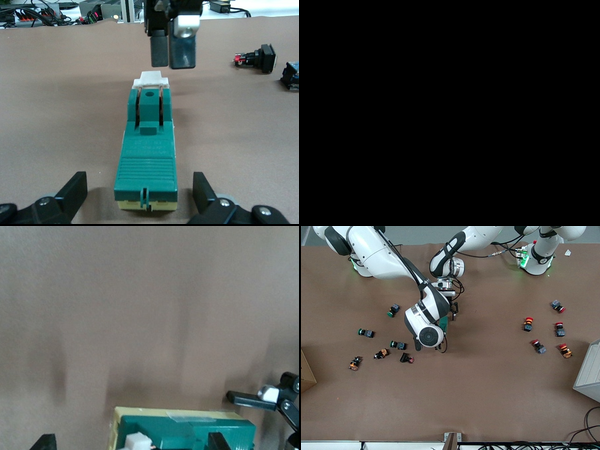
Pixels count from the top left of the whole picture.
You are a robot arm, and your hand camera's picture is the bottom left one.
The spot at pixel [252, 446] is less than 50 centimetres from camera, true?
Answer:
Yep.
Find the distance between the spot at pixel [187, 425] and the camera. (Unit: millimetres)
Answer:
The camera is 192 millimetres from the spot at pixel [187, 425].
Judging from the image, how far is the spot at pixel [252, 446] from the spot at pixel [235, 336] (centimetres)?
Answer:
I get 9.8 centimetres.
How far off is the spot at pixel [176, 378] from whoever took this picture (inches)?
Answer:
Maybe 8.5 inches.
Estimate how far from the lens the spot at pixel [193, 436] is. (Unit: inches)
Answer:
Around 6.9 inches.
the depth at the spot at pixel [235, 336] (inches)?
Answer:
Around 9.2 inches.
